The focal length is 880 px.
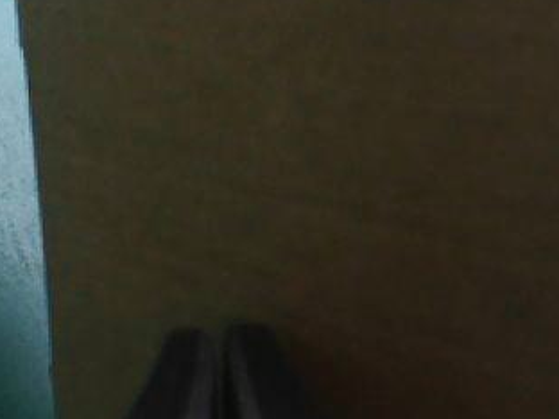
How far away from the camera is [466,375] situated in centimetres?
10.8

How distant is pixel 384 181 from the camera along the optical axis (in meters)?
0.107

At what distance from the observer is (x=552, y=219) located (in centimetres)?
9.8

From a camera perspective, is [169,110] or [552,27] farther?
[169,110]

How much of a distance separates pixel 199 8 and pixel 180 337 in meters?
0.043

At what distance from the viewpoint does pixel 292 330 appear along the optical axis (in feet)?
0.394

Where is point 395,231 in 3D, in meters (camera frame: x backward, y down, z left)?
(-0.108, 0.003, -0.014)

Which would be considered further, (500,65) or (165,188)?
(165,188)

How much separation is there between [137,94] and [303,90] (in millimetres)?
28

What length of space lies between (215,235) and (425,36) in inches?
1.66

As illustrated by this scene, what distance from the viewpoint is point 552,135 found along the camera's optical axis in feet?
0.311

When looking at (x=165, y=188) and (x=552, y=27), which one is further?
(x=165, y=188)

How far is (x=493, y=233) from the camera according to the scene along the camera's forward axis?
0.101 metres

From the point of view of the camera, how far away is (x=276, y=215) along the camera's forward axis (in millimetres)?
117

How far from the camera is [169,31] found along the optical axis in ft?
0.389

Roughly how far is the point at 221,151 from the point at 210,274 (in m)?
0.019

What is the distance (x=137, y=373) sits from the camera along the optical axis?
14.0 cm

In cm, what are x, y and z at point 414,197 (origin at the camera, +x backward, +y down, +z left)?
(-10.5, -0.1, -1.6)

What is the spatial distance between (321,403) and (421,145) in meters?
0.041

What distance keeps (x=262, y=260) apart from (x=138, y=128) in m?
0.027

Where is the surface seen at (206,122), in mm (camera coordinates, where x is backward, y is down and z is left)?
(-119, -12, 10)
